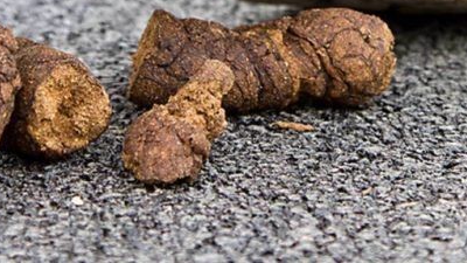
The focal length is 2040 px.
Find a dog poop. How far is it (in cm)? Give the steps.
Pixel: (269, 60)
Endpoints: (133, 62), (392, 57)
Size in the image = √((392 − 133)² + (62 − 57)²) = 259 px
True size ≈ 7.6 cm
Depth = focal length × true size ÷ size in the image = 2040 × 7.6 ÷ 259 = 59.9 cm
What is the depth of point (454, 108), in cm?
61.6
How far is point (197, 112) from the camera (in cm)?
56.0
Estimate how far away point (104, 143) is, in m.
0.578
